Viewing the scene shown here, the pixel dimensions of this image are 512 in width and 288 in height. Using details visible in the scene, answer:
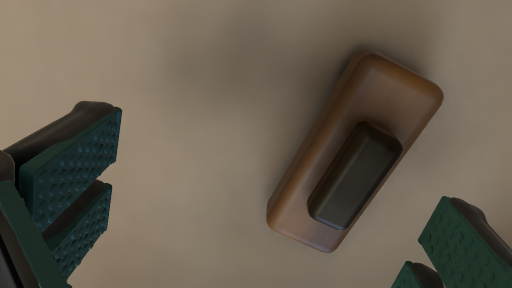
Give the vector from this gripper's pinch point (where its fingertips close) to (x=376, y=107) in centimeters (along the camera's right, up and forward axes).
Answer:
(5.8, 4.4, 5.3)

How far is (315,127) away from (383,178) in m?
0.046

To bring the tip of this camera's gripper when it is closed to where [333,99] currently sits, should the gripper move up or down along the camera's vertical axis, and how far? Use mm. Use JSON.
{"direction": "up", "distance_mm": 49}

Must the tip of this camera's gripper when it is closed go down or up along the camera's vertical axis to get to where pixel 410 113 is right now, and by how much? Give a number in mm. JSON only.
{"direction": "up", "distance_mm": 40}

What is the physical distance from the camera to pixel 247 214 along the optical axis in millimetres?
253

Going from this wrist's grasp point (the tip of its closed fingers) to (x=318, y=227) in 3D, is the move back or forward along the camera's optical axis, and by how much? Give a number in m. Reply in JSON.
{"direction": "forward", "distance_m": 0.084}

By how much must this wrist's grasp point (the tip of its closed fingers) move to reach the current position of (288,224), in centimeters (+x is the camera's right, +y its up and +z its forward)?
(1.6, -2.3, 8.4)

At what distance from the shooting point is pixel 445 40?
0.656 ft

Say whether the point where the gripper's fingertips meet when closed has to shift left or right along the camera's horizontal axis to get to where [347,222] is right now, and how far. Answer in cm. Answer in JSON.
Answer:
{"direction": "right", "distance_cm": 4.5}

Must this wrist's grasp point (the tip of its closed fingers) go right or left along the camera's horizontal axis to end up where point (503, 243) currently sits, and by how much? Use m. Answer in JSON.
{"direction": "right", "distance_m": 0.068}

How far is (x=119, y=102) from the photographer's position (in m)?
0.226

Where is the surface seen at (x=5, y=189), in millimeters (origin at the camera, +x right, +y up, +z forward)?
(-49, -9, 71)

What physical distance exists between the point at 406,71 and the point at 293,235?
0.113m

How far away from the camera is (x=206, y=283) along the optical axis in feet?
0.918

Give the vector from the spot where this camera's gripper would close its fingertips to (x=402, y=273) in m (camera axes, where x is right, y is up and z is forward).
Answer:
(0.052, -0.024, 0.004)

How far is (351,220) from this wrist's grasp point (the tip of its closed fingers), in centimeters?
7.8

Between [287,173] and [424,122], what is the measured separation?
0.081 m

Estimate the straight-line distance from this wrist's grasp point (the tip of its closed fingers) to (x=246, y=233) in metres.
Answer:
0.132

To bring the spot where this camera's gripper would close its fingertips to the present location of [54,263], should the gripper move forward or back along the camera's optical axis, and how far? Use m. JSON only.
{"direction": "back", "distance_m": 0.075}

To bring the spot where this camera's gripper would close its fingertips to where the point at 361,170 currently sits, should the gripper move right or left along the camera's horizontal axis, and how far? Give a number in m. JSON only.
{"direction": "right", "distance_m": 0.049}
